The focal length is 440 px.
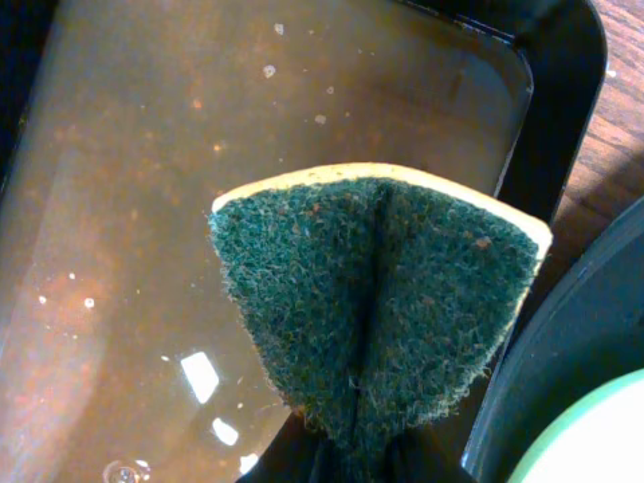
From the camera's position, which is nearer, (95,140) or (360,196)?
(360,196)

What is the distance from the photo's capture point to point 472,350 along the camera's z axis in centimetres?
6.6

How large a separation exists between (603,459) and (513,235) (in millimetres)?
171

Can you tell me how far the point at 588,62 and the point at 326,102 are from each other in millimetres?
87

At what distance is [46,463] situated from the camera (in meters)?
0.175

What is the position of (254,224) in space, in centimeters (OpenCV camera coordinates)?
(-1.0, -0.3, 6.9)

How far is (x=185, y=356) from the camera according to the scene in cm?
17.1

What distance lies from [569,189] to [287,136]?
11.4 cm

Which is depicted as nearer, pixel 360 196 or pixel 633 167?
pixel 360 196

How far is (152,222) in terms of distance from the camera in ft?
0.544

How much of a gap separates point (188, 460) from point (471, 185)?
155 millimetres

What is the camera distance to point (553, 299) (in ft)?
0.508

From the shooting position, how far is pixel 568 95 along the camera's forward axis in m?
0.139

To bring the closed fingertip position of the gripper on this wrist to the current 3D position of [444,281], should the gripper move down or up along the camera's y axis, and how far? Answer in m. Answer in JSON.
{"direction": "up", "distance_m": 0.028}

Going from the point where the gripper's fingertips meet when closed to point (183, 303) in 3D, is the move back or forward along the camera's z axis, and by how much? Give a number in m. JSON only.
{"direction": "forward", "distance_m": 0.074}

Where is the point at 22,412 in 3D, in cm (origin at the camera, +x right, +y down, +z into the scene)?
(-11.3, 6.5, 17.3)

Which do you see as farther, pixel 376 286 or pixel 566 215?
pixel 566 215

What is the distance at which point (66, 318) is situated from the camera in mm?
169

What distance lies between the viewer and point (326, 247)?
0.069 m

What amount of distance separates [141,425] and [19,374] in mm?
48

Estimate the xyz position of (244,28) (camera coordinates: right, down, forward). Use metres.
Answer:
(-0.027, -0.076, 0.158)

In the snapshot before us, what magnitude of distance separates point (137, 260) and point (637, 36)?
0.214 meters

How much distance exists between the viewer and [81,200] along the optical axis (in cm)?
16.5

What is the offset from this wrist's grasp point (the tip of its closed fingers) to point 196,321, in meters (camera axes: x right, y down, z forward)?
(-0.054, -0.003, 0.075)

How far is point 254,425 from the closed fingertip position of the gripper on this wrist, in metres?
0.095
